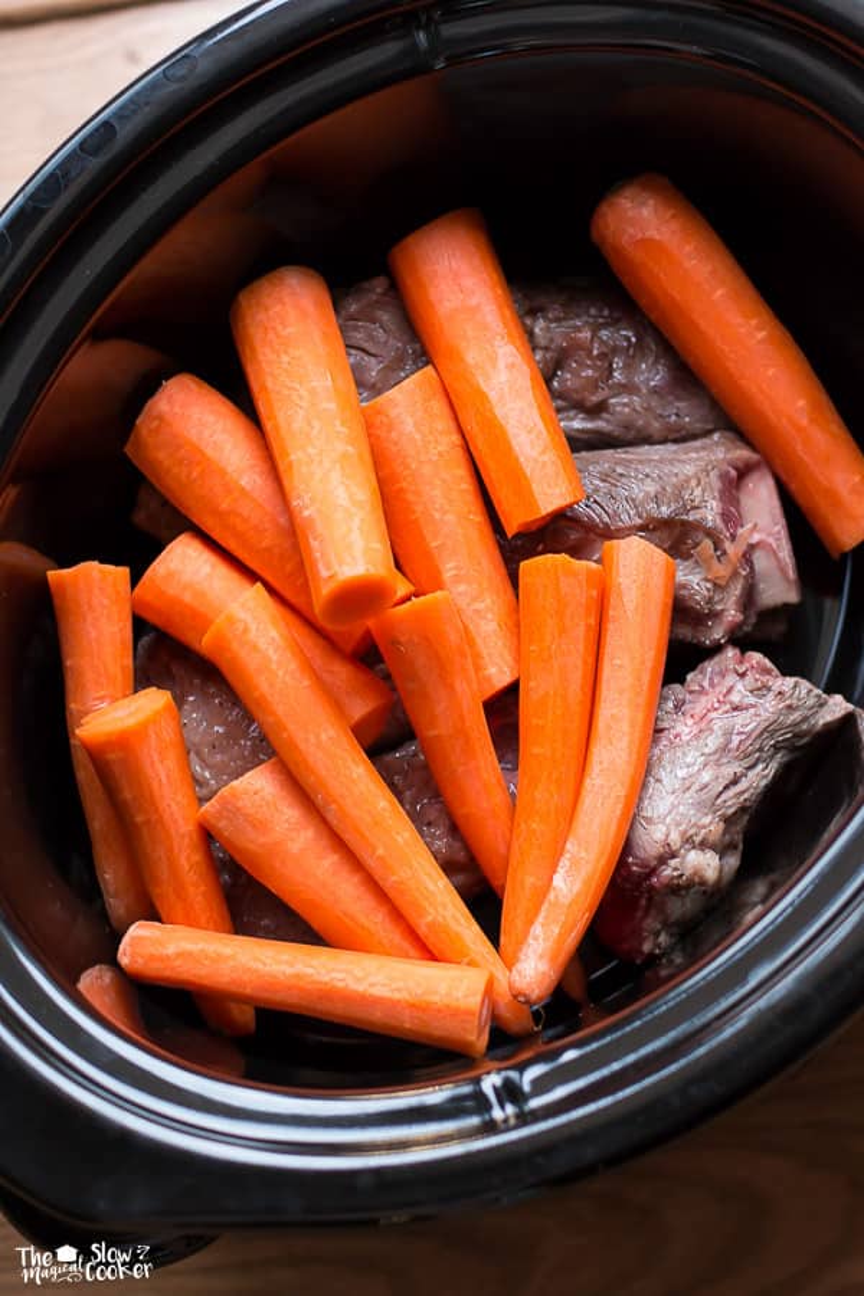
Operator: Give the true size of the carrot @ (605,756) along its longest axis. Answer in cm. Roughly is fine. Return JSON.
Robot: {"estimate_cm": 13}
